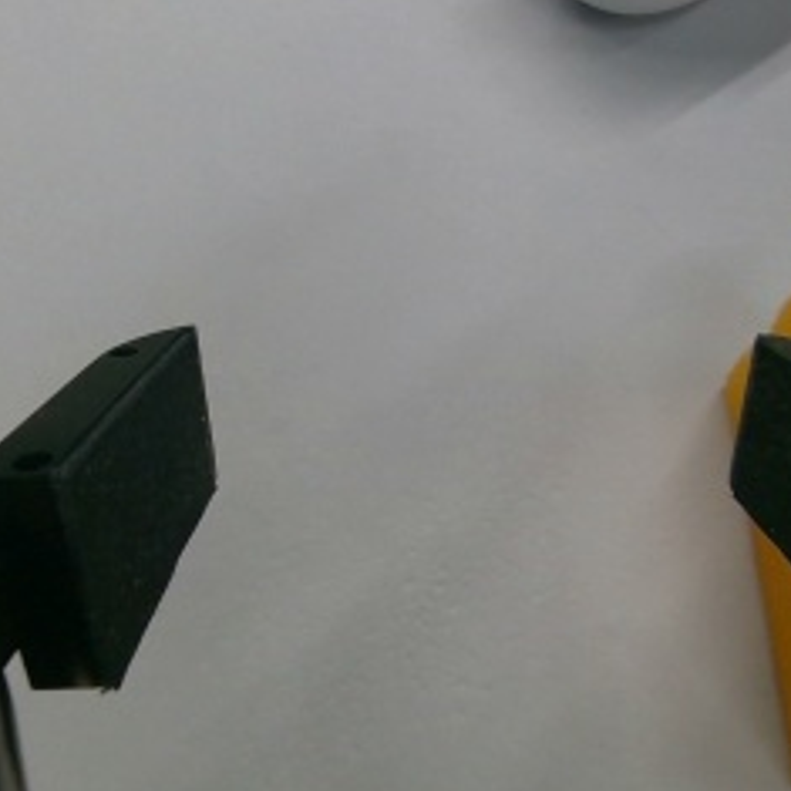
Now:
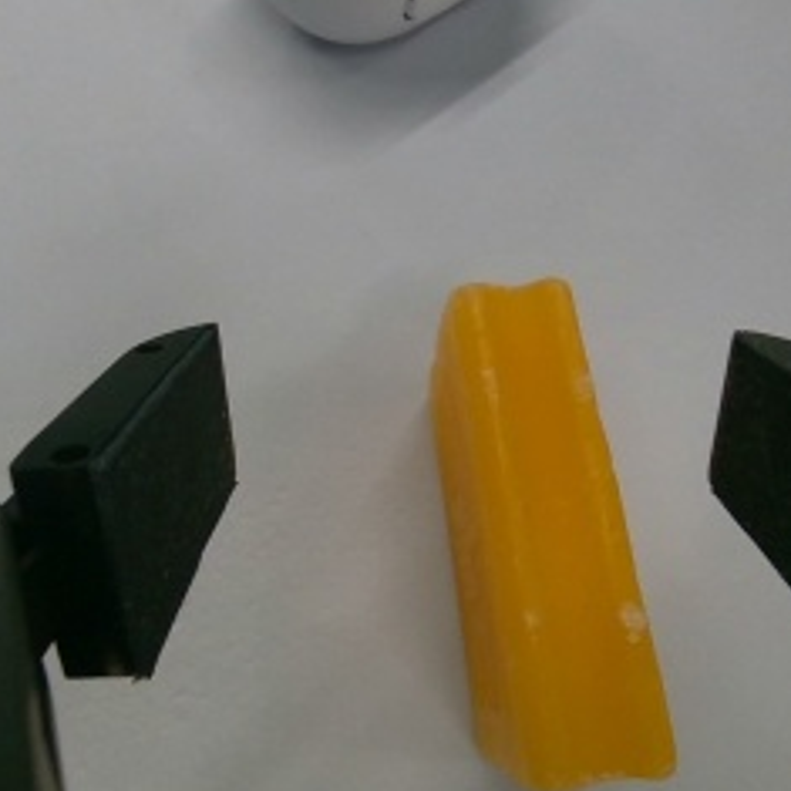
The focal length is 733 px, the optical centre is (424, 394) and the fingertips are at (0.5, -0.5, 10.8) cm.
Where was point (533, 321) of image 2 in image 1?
out of view
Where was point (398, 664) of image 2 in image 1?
[698, 680]
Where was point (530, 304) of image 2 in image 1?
out of view
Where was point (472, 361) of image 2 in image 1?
out of view
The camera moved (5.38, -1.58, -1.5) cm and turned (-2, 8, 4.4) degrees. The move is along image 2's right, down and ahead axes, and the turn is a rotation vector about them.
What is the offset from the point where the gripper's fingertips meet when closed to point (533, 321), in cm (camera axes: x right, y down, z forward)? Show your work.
Same point in image 1: out of view, so can't triangulate
Depth ≈ 17.1 cm
Right of the camera = (x - centre x) * depth / focal length = (533 - 424) * 17.1 / 733 = 2.5 cm
Down from the camera = (y - centre y) * depth / focal length = (321 - 394) * 17.1 / 733 = -1.7 cm
Offset = (right, down, depth) - fingertips = (2.5, -1.7, 17.1) - (0.5, -0.5, 10.8) = (2.0, -1.2, 6.3) cm
Between the fingers? no
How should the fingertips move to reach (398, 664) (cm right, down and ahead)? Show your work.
Same point in image 1: (698, 680)
Lens distortion: small
With the camera's turn undone = (698, 680) rotated by (2, -8, -4.4) degrees = (603, 623)
Disparity in x = 603 - 398 = 205 px
Pixels from centre = 603 - 424 = 179 px
Depth = (focal length * move right - pixels from centre * move ahead) / disparity = (733 * 5.38 - 179 * (-1.5)) / 205 = (3943.54 - (-268.5)) / 205 = 4212.04 / 205 = 20.5 cm
Right of the camera = (x - centre x) * depth / focal length = (398 - 424) * 20.5 / 733 = -0.7 cm
Down from the camera = (y - centre y) * depth / focal length = (664 - 394) * 20.5 / 733 = 7.6 cm
Offset = (right, down, depth) - fingertips = (-0.7, 7.6, 20.5) - (0.5, -0.5, 10.8) = (-1.2, 8.1, 9.7) cm
Between the fingers? no
